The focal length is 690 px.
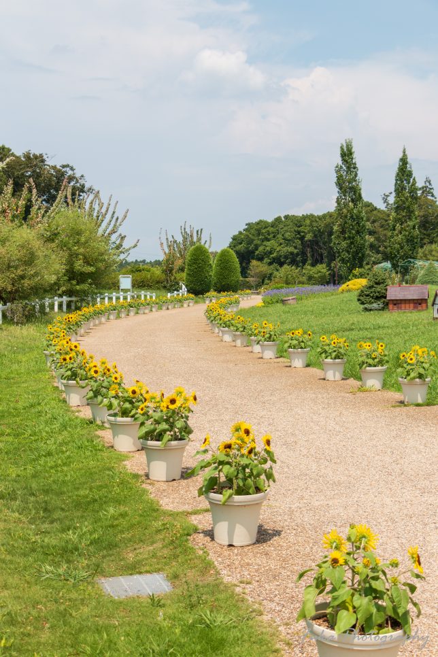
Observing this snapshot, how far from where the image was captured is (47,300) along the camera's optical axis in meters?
24.8

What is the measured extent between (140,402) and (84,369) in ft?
8.48

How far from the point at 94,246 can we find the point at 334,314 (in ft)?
33.4

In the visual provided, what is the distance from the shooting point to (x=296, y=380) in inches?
481

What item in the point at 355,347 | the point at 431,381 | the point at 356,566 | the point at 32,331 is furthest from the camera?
the point at 32,331

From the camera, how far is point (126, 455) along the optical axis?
7.36 meters

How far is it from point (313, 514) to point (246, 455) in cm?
87

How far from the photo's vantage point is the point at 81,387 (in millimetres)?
9359

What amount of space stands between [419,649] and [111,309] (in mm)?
24829

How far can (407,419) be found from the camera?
29.0 feet

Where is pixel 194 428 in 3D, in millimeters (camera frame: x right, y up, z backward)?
(-307, -1234, -8508)

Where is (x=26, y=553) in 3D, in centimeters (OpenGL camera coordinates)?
(-130, -152, -464)

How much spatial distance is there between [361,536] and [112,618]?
1431 mm

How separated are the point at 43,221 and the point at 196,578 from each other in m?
24.6

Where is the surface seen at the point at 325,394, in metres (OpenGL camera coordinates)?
(1.69, -1.04, -10.89)

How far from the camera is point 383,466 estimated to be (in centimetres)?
666

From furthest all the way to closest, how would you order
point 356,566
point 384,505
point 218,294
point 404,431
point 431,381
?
1. point 218,294
2. point 431,381
3. point 404,431
4. point 384,505
5. point 356,566

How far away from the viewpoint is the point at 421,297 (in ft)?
80.4

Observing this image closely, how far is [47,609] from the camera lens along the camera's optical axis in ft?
12.5

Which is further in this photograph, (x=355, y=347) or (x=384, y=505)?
(x=355, y=347)

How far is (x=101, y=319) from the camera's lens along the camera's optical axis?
1008 inches

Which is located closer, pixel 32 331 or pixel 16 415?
pixel 16 415
